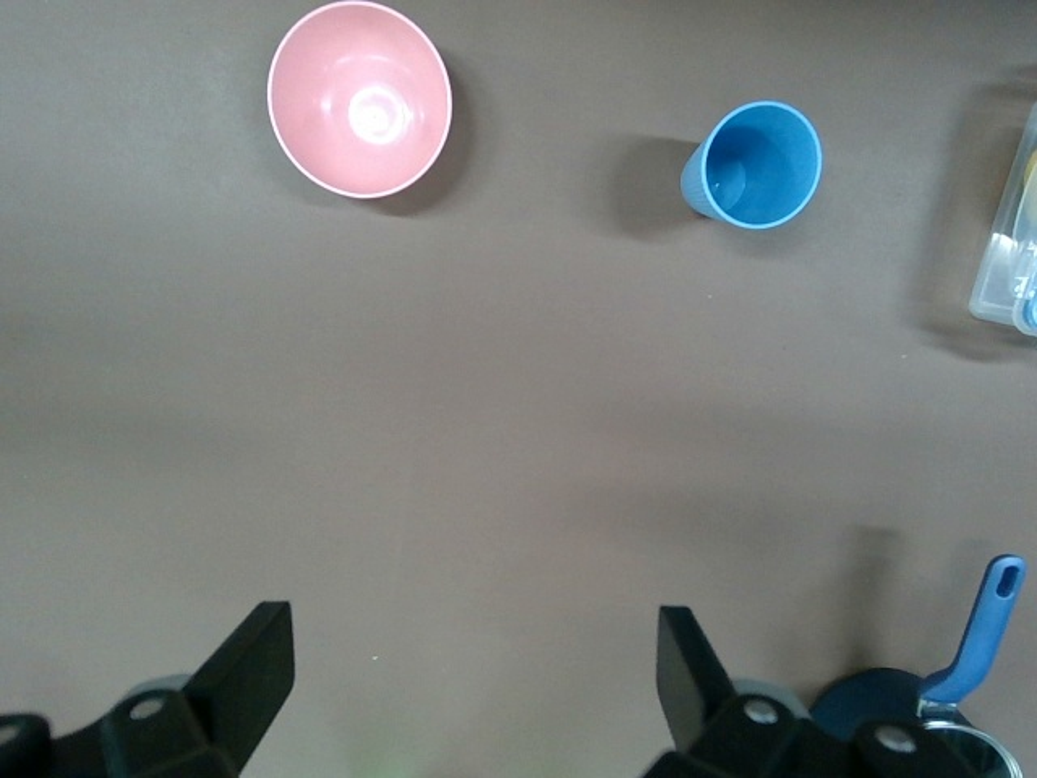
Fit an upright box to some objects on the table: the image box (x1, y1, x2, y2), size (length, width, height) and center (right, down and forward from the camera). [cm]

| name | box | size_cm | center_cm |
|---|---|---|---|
| blue cup | [681, 100, 823, 230] | [9.0, 8.1, 9.9] | [16.7, -16.7, 47.9] |

